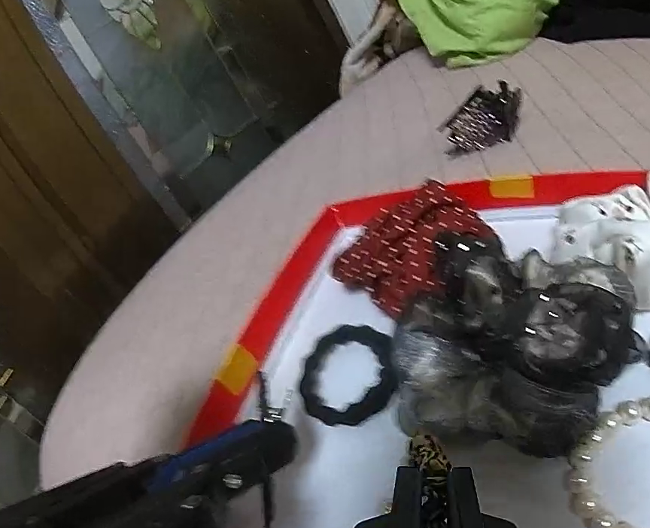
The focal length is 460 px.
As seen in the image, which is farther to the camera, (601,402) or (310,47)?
(310,47)

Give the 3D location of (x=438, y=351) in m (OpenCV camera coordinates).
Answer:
(0.041, 0.032, 0.161)

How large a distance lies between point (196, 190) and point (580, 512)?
0.906m

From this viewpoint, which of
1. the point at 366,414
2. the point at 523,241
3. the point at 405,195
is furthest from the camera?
the point at 405,195

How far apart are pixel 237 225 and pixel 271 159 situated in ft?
0.552

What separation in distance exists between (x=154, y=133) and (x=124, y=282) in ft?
0.945

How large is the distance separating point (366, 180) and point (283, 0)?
0.776 meters

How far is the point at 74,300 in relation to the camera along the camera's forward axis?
2.539ft

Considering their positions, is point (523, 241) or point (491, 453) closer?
point (491, 453)

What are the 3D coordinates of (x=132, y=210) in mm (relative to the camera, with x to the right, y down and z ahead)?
(-373, -116, 835)

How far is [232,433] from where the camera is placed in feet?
0.575

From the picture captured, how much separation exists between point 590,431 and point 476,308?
0.194 ft

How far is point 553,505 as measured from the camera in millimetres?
126

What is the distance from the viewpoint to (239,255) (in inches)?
16.29

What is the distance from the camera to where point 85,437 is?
343 millimetres

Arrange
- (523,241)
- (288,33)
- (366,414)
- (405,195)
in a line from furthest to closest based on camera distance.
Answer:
(288,33), (405,195), (523,241), (366,414)

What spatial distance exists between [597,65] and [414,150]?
223 millimetres

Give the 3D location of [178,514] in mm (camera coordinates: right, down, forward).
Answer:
(-42, 62, 104)

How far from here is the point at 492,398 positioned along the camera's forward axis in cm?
14.6

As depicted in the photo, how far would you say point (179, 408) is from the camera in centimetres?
28.3

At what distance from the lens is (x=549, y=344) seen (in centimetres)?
12.9

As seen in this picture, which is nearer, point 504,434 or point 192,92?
point 504,434

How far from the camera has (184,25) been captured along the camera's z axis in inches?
32.91
